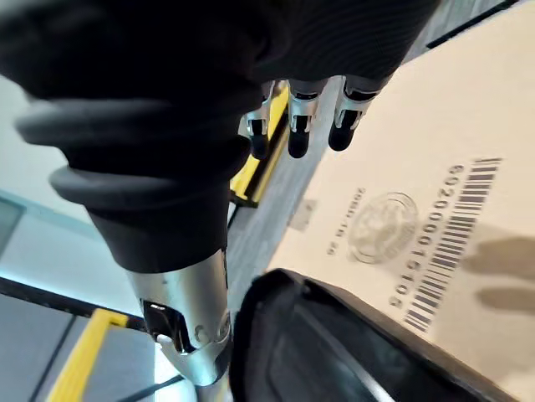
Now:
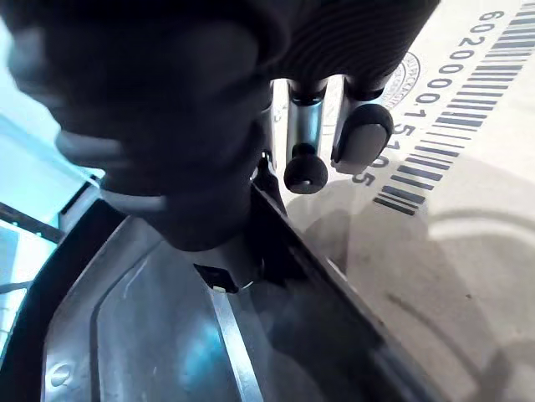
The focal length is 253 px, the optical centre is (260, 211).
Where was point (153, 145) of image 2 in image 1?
on the gripper
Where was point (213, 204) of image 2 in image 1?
on the gripper
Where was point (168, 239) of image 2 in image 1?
on the gripper
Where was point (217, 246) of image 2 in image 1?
on the gripper
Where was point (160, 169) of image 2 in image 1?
on the gripper
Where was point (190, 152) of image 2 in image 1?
on the gripper
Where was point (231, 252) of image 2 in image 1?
on the gripper
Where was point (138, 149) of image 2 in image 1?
on the gripper
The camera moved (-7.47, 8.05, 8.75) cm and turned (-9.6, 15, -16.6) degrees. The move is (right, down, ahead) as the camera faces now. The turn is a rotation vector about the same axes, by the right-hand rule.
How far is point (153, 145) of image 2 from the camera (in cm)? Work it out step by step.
In image 1: it moves with the camera, so can't triangulate
Estimated depth: about 5.0 cm
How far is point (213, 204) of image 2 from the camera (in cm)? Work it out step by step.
In image 1: it moves with the camera, so can't triangulate
Estimated depth: about 6.4 cm
